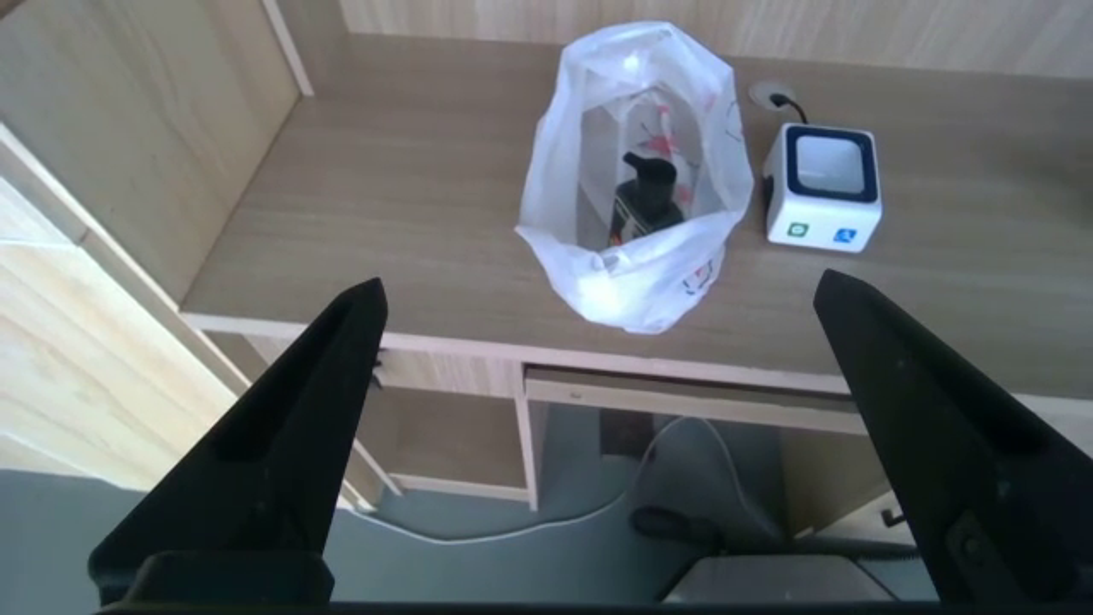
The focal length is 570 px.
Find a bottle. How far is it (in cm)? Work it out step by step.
Position in the image: (646, 212)
Opposite edges: (614, 198), (677, 207)
Span in the image = sqrt((677 - 614)**2 + (207 - 198)**2) = 64 px
Actual span ~ 5.1 cm
Depth = focal length * actual span / span in the image = 570 * 5.1 / 64 = 45.4 cm
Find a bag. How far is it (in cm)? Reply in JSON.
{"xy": [642, 101], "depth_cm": 65.5}
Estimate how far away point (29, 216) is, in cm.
39.6
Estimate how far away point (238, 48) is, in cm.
56.9
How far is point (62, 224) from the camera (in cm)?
40.9
